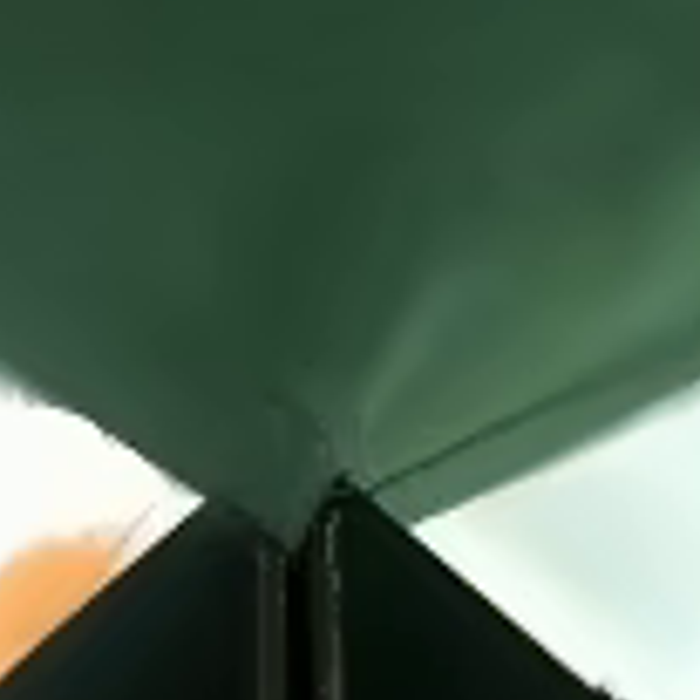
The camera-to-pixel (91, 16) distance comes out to 10.4 inches.
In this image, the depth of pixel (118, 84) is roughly 10.7 inches.
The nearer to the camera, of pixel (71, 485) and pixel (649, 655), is pixel (71, 485).
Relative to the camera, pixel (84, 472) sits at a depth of 12.1 inches.
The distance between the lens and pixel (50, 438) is 11.8 inches.
